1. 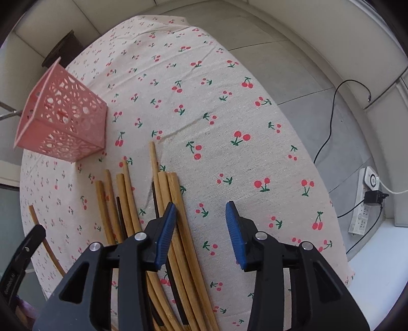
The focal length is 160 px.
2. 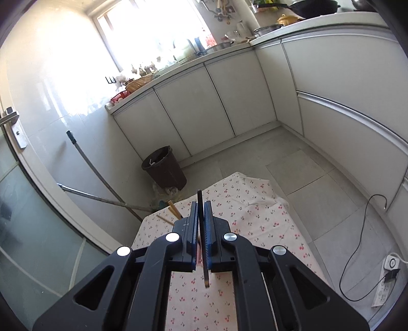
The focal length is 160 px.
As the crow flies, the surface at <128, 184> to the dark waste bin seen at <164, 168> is 273 millimeters.
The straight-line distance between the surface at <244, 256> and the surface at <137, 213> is 941 millimeters.
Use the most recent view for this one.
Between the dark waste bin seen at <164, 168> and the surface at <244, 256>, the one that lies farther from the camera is the dark waste bin seen at <164, 168>.
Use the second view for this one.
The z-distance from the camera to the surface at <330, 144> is 612 millimeters.
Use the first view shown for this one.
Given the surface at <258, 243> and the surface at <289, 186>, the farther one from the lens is the surface at <289, 186>.
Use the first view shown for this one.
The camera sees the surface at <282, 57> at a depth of 430 millimeters.
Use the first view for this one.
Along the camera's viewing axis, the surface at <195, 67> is 158 millimeters out.
